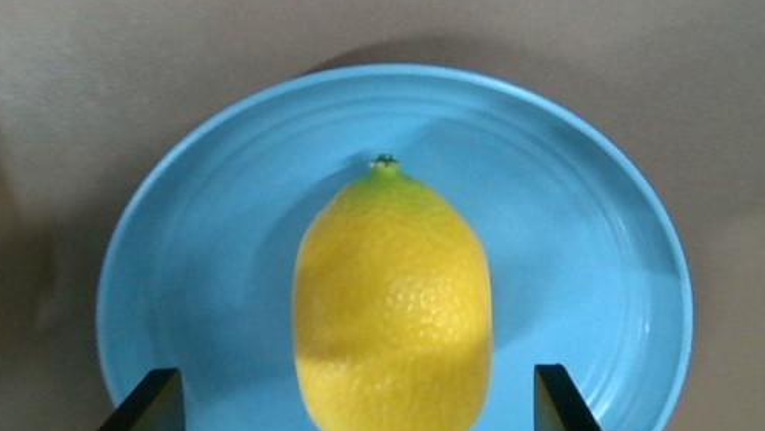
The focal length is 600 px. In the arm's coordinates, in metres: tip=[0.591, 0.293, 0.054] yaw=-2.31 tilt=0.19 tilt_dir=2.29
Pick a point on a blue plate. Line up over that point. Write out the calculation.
Blue plate: at (596, 250)
Going straight down, the gripper lands at: (360, 374)
Error right in the image ≈ 0.078 m
Error up in the image ≈ 0.014 m
Image right, in the arm's axes = (cos(yaw), sin(yaw)) = (cos(-2.31), sin(-2.31)) = (-0.674, -0.739)
Image up, in the arm's axes = (-sin(yaw), cos(yaw)) = (0.739, -0.674)
Move = error right × image right + error up × image up = 0.078 × (-0.674, -0.739) + 0.014 × (0.739, -0.674) = (-0.042, -0.067) m
New position = tip + move = (0.591, 0.293) + (-0.042, -0.067) = (0.549, 0.226) m
Length of the move = √((-0.042)² + (-0.067)²) = 0.079 m
Already lined up (within 0.02 m)? 0.079 ≥ 0.02, so no
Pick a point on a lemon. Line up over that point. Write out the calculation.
Lemon: at (391, 314)
Going straight down, the gripper lands at: (360, 374)
Error right in the image ≈ 0.009 m
Error up in the image ≈ 0.017 m
Image right, in the arm's axes = (cos(yaw), sin(yaw)) = (cos(-2.31), sin(-2.31)) = (-0.674, -0.739)
Image up, in the arm's axes = (-sin(yaw), cos(yaw)) = (0.739, -0.674)
Move = error right × image right + error up × image up = 0.009 × (-0.674, -0.739) + 0.017 × (0.739, -0.674) = (0.006, -0.018) m
New position = tip + move = (0.591, 0.293) + (0.006, -0.018) = (0.597, 0.275) m
Length of the move = √(0.006² + (-0.018)²) = 0.019 m
Already lined up (within 0.02 m)? 0.019 < 0.02, so yes
